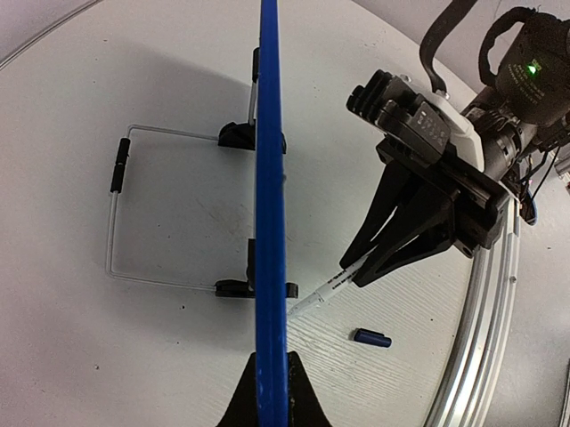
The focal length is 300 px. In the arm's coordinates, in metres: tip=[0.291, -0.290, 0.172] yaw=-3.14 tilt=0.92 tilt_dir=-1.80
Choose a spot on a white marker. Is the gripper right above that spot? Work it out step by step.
White marker: pixel (339, 282)
Where the gripper would land: (222, 347)
Offset right in the picture: about 0.066 m
Offset up in the picture: about 0.045 m
Picture right, in the arm's axes = (cos(yaw), sin(yaw)) = (cos(-3.14), sin(-3.14)) = (-1.000, -0.002)
Picture up, in the arm's axes = (-sin(yaw), cos(yaw)) = (0.002, -1.000)
Move = offset right * picture right + offset up * picture up = 0.066 * (-1.000, -0.002) + 0.045 * (0.002, -1.000) = (-0.066, -0.045) m
Goal = tip + move = (0.291, -0.290) + (-0.066, -0.045) = (0.225, -0.335) m
Distance to move = sqrt((-0.066)^2 + (-0.045)^2) = 0.080 m
Lined up (within 0.02 m)? 0.080 >= 0.02, so no
